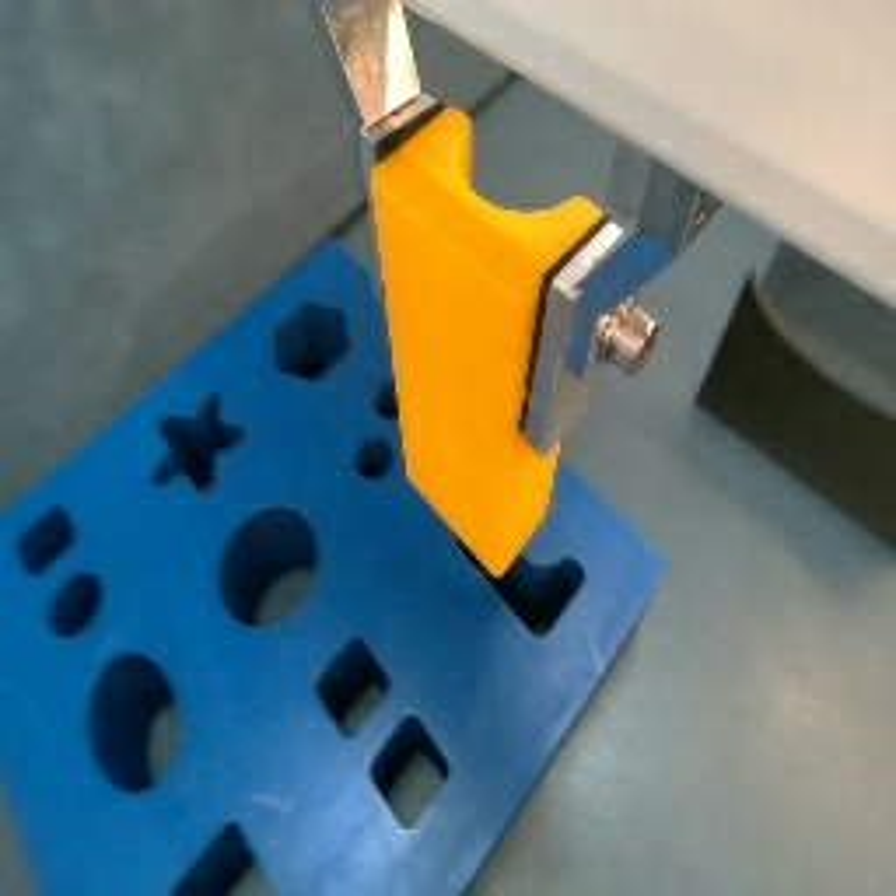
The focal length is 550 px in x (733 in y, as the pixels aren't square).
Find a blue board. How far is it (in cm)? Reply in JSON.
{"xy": [246, 558], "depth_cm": 25.9}
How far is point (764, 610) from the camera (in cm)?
26.8
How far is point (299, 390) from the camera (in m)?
0.28
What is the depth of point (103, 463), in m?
0.26
